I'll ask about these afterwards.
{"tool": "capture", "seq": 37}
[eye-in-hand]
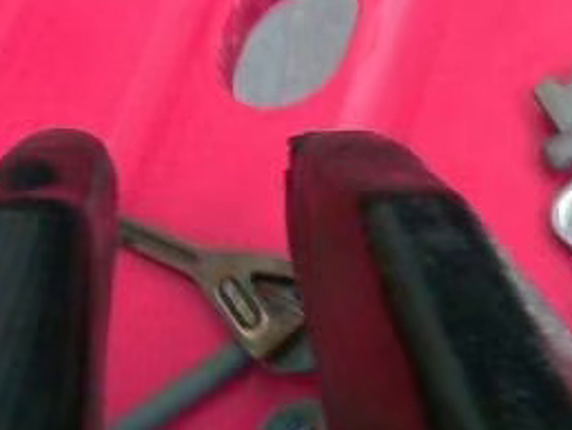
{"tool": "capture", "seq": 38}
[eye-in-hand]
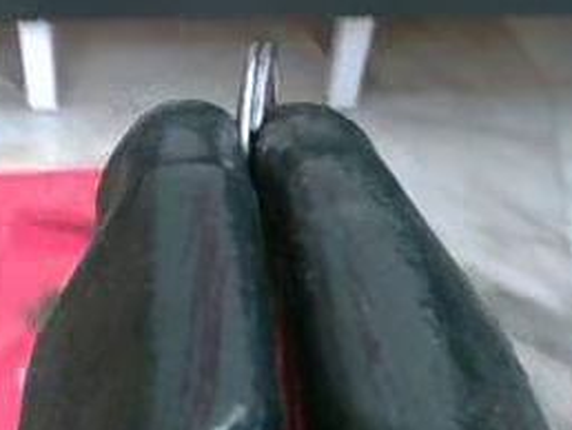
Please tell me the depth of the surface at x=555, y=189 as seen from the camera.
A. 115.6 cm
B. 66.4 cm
A
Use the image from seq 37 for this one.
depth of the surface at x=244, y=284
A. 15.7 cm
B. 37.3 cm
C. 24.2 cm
A
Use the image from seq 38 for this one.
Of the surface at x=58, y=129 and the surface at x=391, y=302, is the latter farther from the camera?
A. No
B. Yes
A
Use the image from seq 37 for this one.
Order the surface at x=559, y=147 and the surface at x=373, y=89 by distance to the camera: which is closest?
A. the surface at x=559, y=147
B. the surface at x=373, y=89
A
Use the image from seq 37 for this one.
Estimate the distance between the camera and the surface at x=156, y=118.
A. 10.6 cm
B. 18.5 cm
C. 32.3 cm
B
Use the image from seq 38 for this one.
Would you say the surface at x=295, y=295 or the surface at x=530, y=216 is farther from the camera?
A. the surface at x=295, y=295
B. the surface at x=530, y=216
B
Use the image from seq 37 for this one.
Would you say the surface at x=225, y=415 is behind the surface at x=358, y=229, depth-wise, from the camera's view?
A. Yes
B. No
A
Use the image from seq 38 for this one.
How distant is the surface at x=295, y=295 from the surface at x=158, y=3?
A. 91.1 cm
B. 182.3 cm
A
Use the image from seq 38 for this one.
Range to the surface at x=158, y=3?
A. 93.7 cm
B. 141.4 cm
A
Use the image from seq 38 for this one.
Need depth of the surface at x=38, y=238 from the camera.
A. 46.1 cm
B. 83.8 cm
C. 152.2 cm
A
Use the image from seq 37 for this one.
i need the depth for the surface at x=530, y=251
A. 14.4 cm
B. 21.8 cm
A
